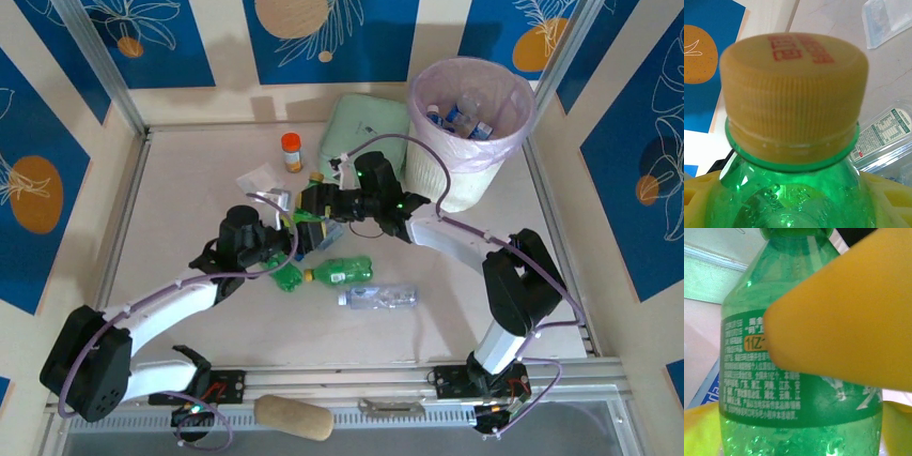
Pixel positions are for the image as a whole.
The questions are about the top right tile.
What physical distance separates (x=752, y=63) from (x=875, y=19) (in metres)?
0.32

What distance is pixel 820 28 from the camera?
1.428 feet

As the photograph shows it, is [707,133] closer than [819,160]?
No

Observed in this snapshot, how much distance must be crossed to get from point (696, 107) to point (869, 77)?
494 mm

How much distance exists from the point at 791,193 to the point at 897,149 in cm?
16.1

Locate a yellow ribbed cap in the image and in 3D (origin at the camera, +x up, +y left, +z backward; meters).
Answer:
(793, 90), at (0.007, 0.001, -0.053)

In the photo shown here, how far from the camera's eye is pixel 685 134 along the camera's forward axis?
55.9cm

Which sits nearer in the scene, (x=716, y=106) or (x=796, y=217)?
(x=796, y=217)

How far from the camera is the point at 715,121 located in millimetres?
597

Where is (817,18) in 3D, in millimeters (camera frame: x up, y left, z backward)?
(233, -46, -454)

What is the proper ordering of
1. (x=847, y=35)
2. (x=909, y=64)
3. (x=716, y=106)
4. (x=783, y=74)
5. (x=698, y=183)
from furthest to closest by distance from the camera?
(x=716, y=106) → (x=847, y=35) → (x=909, y=64) → (x=698, y=183) → (x=783, y=74)

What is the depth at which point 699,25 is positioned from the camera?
49.1cm

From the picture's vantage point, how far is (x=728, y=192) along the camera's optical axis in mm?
71

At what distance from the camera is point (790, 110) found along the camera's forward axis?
0.180ft

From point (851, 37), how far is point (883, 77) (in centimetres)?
11.3

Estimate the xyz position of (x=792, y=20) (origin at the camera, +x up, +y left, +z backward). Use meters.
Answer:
(0.287, 0.017, -0.569)

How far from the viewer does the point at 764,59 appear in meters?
0.06

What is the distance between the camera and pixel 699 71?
0.53 meters
